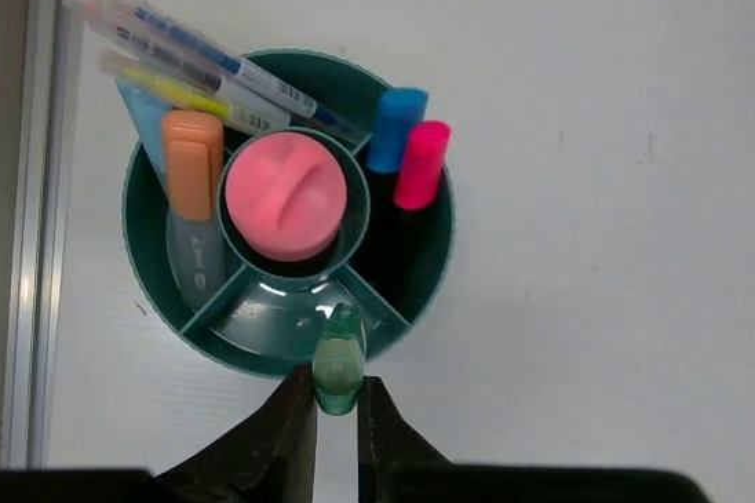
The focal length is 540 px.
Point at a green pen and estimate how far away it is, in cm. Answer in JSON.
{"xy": [339, 357], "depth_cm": 13.8}
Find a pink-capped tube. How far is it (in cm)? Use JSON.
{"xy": [284, 197], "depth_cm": 17.8}
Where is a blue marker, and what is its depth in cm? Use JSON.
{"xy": [397, 126], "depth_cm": 22.9}
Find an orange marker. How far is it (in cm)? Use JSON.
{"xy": [192, 168], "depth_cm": 20.6}
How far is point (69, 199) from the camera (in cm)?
32.1
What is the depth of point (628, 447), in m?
0.365
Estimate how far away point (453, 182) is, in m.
0.347
